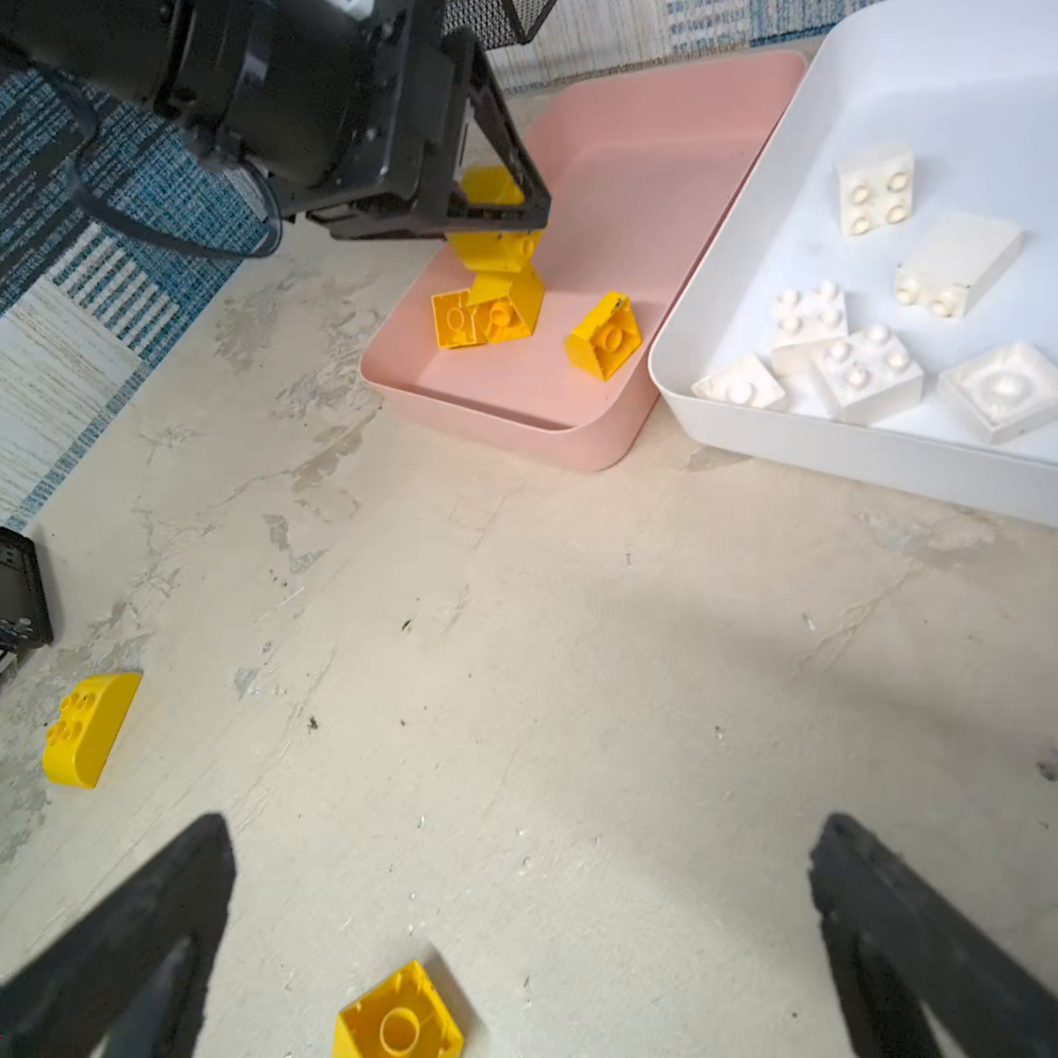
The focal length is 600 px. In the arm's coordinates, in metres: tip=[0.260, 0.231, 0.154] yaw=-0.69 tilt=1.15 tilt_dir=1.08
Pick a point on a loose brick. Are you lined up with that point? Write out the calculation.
Loose brick: at (399, 1012)
Spot straight below the gripper: (685, 929)
Error right in the picture ≈ -0.099 m
Error up in the picture ≈ -0.020 m
Picture right, in the arm's axes = (cos(yaw), sin(yaw)) = (cos(-0.69), sin(-0.69)) = (0.771, -0.637)
Picture up, in the arm's axes = (-sin(yaw), cos(yaw)) = (0.637, 0.771)
Move = error right × picture right + error up × picture up = -0.099 × (0.771, -0.637) + (-0.020) × (0.637, 0.771) = (-0.089, 0.048) m
Goal = tip + move = (0.260, 0.231) + (-0.089, 0.048) = (0.171, 0.279) m
Length of the move = √((-0.089)² + 0.048²) = 0.101 m
Lined up (within 0.02 m)? 0.101 ≥ 0.02, so no
